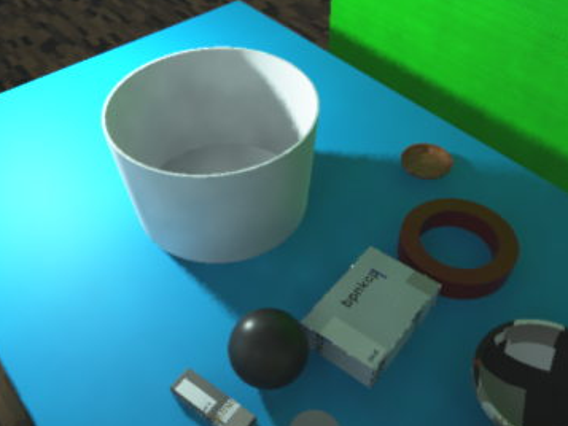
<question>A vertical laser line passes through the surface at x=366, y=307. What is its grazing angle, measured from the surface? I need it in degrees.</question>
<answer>90 deg.</answer>
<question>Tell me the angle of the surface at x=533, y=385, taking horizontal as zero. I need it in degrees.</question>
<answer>0 deg.</answer>
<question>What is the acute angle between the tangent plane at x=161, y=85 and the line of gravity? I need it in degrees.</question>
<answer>4 deg.</answer>
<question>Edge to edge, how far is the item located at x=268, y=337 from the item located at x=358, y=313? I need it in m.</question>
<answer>0.005 m.</answer>
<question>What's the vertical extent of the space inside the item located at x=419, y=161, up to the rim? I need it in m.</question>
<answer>0.009 m.</answer>
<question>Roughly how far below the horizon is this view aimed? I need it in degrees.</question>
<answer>46 deg.</answer>
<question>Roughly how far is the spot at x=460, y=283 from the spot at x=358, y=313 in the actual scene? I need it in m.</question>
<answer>0.103 m.</answer>
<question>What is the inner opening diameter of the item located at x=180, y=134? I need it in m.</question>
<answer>0.200 m.</answer>
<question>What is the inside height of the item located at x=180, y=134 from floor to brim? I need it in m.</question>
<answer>0.121 m.</answer>
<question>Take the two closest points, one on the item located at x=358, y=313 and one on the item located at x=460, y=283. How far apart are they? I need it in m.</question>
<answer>0.010 m.</answer>
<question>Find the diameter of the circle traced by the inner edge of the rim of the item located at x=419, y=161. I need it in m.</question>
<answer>0.055 m.</answer>
